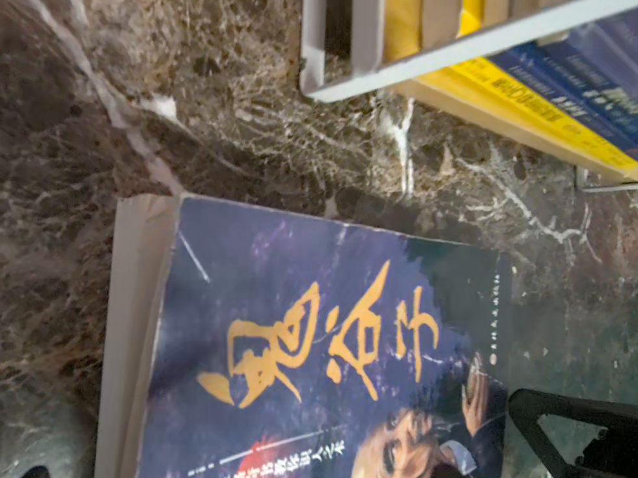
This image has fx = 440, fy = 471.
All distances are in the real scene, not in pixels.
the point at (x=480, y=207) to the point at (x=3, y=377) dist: 10 in
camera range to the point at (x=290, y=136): 7 in
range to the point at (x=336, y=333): 6 in
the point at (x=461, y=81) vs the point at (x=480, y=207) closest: the point at (x=461, y=81)
